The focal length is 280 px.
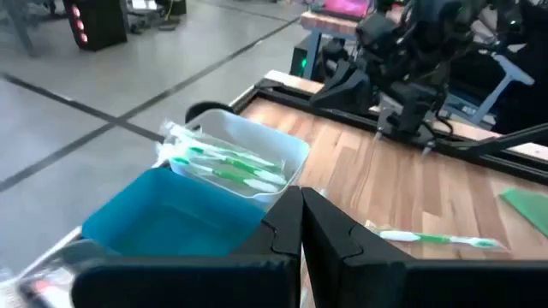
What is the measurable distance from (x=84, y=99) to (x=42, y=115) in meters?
0.307

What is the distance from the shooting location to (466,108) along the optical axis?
71.04 inches

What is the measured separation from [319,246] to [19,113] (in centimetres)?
264.3

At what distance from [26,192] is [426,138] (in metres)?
1.851

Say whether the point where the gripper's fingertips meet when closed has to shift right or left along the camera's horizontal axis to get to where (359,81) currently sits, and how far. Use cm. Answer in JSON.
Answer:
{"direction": "right", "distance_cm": 10.2}

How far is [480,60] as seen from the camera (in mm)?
1672

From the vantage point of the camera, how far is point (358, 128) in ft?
2.151

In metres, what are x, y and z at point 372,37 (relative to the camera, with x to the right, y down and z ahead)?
(0.124, -0.154, 0.356)

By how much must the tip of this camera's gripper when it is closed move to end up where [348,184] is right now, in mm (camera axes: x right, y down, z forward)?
(123, 32, 393)

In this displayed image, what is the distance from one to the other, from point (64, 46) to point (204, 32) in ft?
5.272

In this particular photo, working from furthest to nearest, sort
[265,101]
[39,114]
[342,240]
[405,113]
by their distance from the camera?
[39,114]
[265,101]
[405,113]
[342,240]

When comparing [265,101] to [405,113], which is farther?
[265,101]

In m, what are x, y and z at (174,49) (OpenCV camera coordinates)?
(-1.172, -1.238, 3.189)

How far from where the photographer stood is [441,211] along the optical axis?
47.4 centimetres

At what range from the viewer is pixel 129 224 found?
14.57 inches

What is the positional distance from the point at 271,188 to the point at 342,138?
0.840ft

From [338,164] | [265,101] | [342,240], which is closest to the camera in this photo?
[342,240]

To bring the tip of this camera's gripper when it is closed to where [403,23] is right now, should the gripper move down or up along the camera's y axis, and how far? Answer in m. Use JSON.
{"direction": "up", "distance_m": 0.198}

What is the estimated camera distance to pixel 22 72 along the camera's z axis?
7.847ft

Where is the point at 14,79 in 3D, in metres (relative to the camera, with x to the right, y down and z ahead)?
(-2.180, -0.645, 2.297)

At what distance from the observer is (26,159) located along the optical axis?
1.618m

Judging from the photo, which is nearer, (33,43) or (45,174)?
(45,174)

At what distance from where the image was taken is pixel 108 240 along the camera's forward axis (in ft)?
1.118

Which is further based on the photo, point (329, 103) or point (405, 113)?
point (405, 113)

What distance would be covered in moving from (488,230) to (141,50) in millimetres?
3425

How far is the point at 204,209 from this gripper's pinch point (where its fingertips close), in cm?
31.4

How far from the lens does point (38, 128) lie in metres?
1.842
